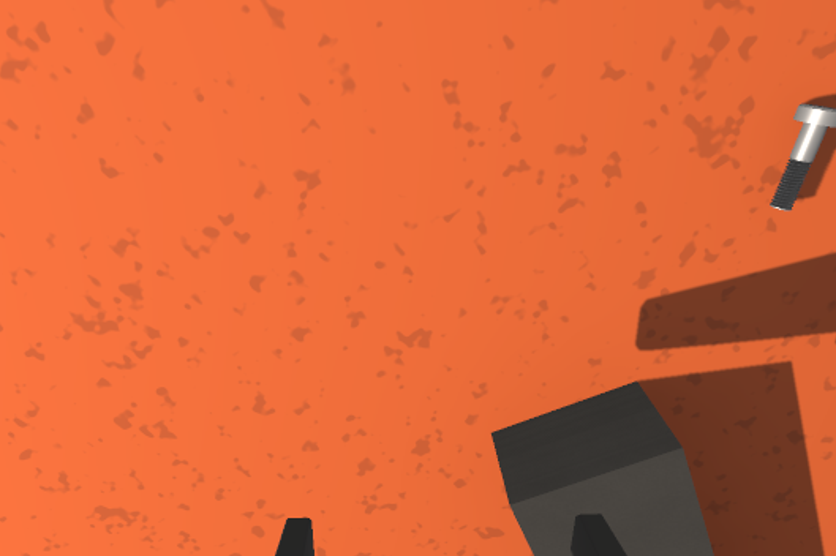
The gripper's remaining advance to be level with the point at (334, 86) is 5.7 cm.
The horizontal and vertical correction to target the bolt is 8.6 cm to the right and 6.5 cm up.
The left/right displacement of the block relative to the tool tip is 5.4 cm to the right.
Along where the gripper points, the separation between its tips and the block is 3.2 cm.
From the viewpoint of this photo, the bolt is 13.5 cm away.
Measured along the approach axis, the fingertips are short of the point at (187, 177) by 5.7 cm.
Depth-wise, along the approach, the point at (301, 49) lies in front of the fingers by 5.6 cm.
